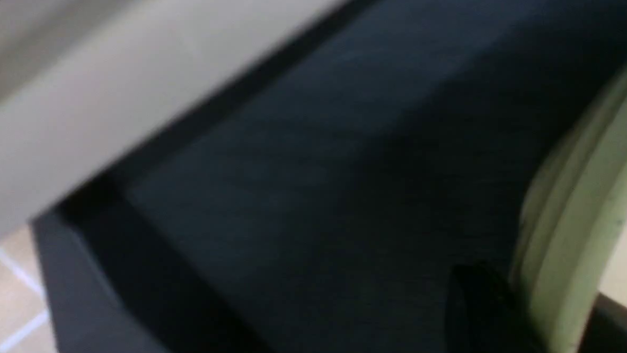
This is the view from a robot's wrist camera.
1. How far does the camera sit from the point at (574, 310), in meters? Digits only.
0.085
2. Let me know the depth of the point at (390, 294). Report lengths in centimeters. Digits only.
18.9
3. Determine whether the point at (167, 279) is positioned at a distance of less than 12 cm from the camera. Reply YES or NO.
NO
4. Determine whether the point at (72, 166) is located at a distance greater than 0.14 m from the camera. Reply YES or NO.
NO
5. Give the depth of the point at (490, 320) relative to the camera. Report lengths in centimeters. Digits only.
9.4
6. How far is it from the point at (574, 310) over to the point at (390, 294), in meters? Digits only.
0.108
